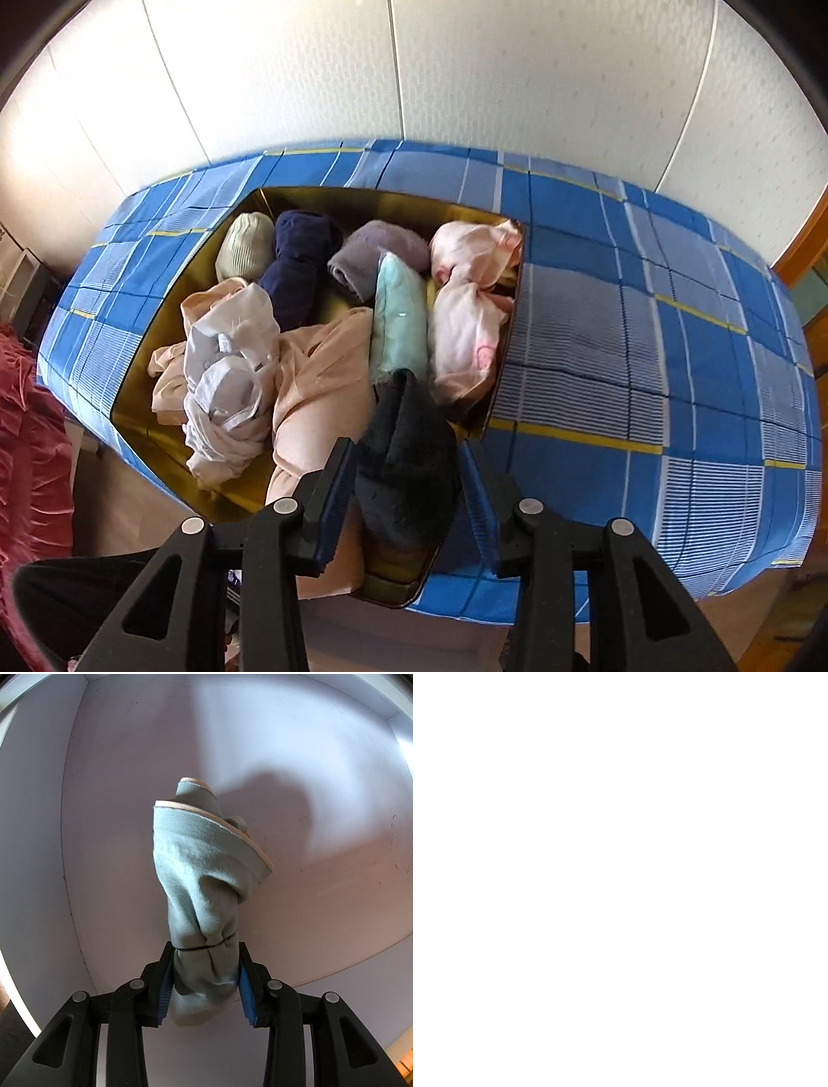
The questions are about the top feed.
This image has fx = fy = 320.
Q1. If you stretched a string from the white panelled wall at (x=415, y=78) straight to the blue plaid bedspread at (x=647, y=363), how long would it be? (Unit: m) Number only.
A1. 0.371

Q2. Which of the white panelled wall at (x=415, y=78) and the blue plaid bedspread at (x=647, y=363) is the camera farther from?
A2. white panelled wall

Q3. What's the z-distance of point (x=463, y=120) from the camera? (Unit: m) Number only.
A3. 0.300

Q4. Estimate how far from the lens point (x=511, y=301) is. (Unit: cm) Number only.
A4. 20.2

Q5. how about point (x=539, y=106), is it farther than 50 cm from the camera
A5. no

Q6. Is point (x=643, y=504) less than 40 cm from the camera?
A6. yes

